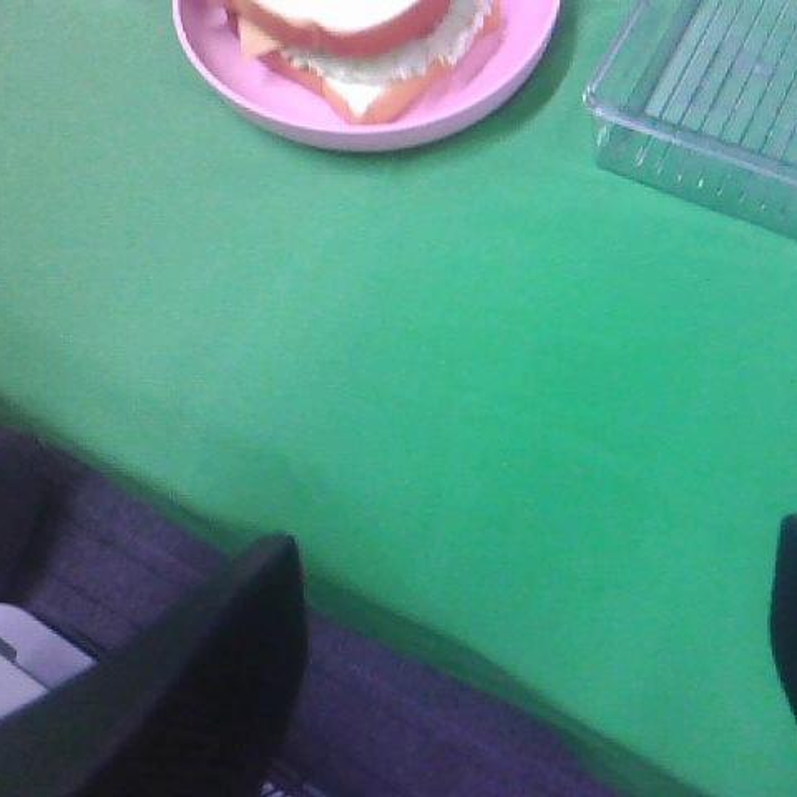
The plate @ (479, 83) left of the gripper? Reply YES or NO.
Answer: YES
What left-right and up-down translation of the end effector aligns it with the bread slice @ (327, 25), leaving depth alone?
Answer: 3.4in left, 3.3in up
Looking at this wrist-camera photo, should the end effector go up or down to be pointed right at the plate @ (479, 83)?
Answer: Up
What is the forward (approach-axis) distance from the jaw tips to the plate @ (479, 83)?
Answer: 14.5in
